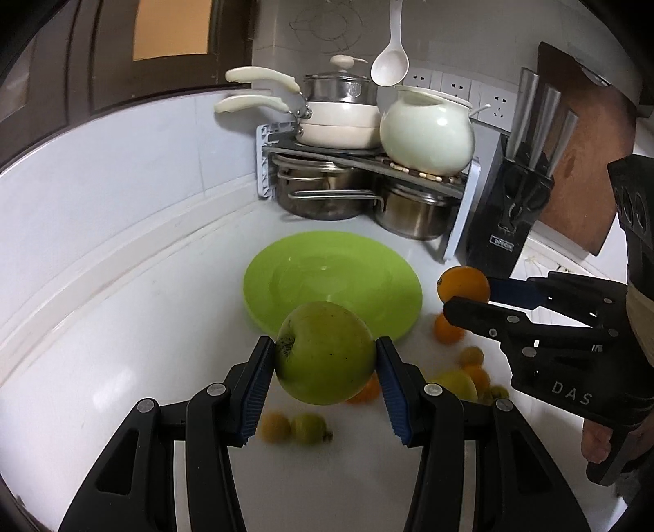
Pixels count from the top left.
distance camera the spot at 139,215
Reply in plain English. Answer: Looking through the camera, the spot at 139,215 is about 31.7 cm away.
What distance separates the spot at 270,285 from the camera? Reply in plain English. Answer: The z-distance from the camera to the spot at 270,285 is 30.5 cm.
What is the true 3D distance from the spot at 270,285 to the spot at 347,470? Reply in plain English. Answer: As the crow flies, the spot at 270,285 to the spot at 347,470 is 22.4 cm.
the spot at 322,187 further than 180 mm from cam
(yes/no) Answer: Yes.
